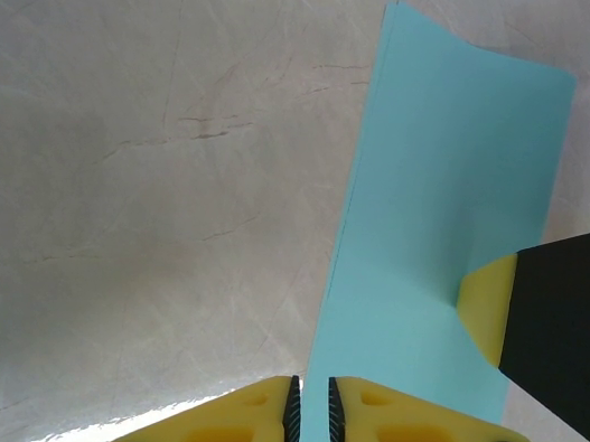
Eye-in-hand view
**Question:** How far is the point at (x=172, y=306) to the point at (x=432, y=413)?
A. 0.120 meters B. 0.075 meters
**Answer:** B. 0.075 meters

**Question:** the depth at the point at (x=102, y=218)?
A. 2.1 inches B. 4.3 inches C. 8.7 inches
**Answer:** B. 4.3 inches

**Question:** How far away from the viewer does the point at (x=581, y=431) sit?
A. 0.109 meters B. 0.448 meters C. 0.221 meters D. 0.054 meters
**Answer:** A. 0.109 meters

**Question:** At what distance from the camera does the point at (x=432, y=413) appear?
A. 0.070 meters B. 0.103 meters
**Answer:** A. 0.070 meters

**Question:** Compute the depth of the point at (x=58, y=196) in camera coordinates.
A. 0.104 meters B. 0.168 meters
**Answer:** A. 0.104 meters

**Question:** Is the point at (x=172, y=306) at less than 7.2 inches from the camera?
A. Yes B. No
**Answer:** A. Yes

